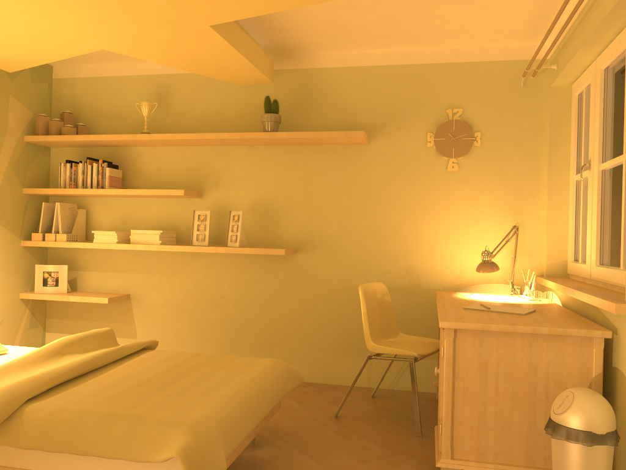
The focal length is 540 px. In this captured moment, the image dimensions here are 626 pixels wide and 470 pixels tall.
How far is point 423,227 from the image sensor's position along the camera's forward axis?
3.80 meters

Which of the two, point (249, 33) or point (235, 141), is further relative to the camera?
point (235, 141)

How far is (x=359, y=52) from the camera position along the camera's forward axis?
3904mm

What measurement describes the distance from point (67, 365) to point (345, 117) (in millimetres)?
2493

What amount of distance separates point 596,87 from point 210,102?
2621 mm

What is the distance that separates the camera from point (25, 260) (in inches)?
165

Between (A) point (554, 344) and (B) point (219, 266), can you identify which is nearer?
(A) point (554, 344)

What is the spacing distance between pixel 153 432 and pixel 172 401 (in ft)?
0.88

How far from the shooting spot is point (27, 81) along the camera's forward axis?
4157 mm

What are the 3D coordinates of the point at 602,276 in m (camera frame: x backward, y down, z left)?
(-2.81, 0.22, -1.50)

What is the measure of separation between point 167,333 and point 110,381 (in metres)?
1.91

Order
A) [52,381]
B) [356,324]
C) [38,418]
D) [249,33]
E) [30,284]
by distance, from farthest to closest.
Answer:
1. [30,284]
2. [356,324]
3. [249,33]
4. [52,381]
5. [38,418]

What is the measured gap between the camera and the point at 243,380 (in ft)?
7.83

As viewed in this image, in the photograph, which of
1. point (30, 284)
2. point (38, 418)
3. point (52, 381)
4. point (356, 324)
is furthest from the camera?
point (30, 284)

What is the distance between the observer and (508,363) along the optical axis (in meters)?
2.29

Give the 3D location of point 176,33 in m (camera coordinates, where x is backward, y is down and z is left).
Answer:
(-2.96, -1.10, 0.74)

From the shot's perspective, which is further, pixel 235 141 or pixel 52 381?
pixel 235 141

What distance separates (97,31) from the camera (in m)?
2.96

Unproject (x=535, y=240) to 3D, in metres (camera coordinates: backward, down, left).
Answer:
(-3.64, 0.04, -1.50)

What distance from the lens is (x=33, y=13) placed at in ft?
8.98

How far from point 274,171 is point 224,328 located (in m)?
1.24

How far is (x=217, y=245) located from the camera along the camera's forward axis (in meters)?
4.12

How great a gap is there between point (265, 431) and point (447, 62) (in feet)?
8.83
